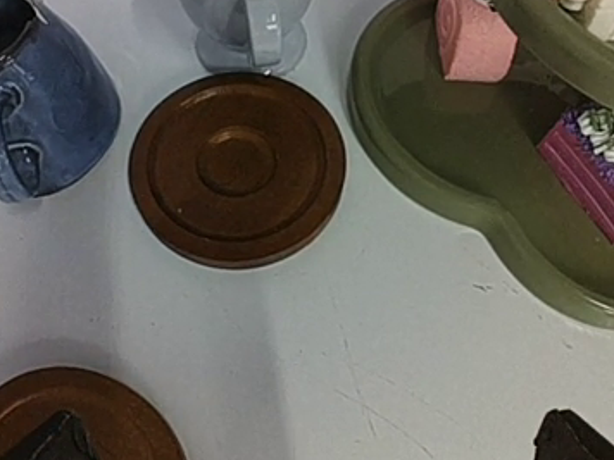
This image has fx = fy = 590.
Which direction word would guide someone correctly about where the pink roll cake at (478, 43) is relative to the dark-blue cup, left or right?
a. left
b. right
b. right
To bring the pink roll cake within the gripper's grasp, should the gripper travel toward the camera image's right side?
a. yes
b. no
a. yes
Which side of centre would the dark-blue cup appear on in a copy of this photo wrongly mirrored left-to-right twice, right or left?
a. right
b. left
b. left
